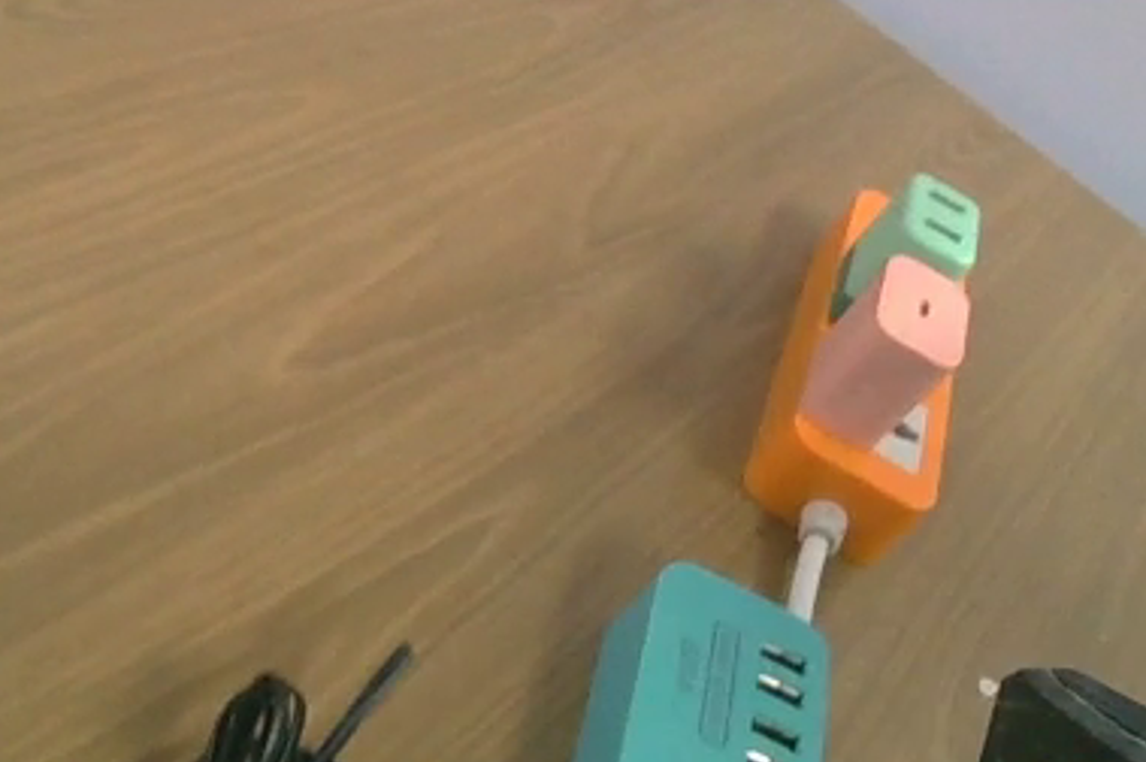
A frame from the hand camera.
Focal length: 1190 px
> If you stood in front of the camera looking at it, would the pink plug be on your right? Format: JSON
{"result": "no"}
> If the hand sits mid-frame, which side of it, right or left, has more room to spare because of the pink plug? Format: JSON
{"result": "left"}
